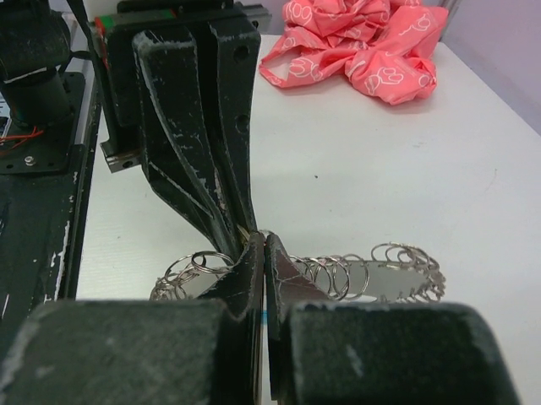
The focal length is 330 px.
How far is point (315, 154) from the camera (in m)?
0.449
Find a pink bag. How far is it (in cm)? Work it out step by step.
Pixel: (380, 42)
Edges: (284, 33), (431, 56)
Size in pixels = √((431 - 284)² + (56 - 33)²) = 149 px
Actual size ≈ 28.5 cm
Distance from the camera = focal length × actual size / size in pixels = 330 × 28.5 / 149 = 63.1 cm
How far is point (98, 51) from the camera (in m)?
0.126
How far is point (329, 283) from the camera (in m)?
0.160
